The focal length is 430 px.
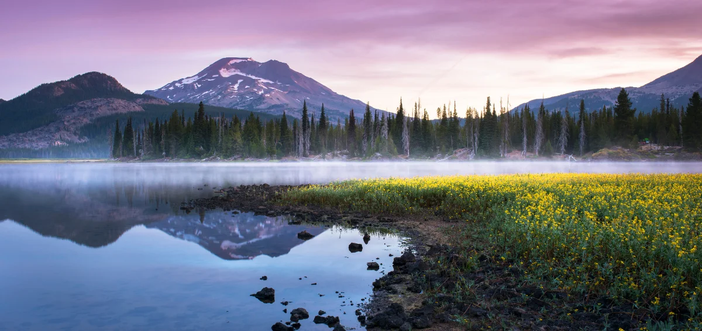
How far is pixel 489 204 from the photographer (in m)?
20.6

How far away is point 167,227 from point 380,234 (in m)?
11.8

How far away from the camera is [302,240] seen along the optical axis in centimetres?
1812

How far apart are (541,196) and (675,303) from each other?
11.9 metres

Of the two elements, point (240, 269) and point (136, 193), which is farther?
point (136, 193)

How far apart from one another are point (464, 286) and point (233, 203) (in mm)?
24202

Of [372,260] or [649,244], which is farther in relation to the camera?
[372,260]

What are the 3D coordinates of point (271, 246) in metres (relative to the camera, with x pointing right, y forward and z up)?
(-3.22, 17.14, -3.26)

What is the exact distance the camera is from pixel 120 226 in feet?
76.9

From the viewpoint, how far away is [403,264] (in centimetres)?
1325

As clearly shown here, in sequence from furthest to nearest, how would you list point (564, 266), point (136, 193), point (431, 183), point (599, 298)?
point (136, 193) → point (431, 183) → point (564, 266) → point (599, 298)

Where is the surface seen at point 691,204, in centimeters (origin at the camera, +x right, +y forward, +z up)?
(1274, 1594, -146)

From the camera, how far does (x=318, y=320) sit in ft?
30.2

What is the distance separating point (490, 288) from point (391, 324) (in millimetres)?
2812

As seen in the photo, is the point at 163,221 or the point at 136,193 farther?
the point at 136,193

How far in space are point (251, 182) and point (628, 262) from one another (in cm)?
4874

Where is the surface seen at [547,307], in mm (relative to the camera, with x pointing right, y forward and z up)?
(4035, 8750, -2917)

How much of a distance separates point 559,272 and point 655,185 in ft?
59.1

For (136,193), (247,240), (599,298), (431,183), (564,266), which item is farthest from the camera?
(136,193)

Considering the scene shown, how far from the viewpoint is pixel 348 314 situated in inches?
380

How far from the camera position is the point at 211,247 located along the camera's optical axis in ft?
57.4

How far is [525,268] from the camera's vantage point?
11109 millimetres

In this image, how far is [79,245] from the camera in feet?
60.1
